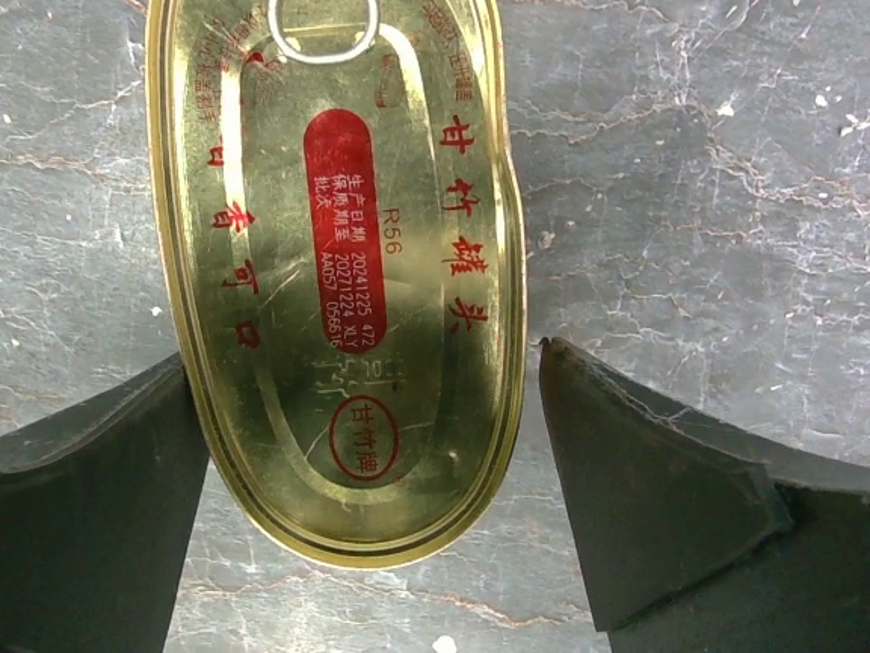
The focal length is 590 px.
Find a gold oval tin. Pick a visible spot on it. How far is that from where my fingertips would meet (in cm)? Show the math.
Where the fingertips would meet: pixel (379, 358), depth ≈ 14.9 cm
Gold oval tin: pixel (337, 203), depth ≈ 11.8 cm
Ahead = object depth − fingertip depth = 11.8 − 14.9 = -3.1 cm
Right of the fingertips ≈ -0.8 cm
Down from the fingertips ≈ -3.5 cm
Straight-line distance = √(ahead² + right² + down²) = √((-3.1)² + (-0.8)² + (-3.5)²) = 4.7 cm
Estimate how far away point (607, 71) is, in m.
0.16
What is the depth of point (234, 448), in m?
0.12
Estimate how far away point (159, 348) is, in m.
0.17
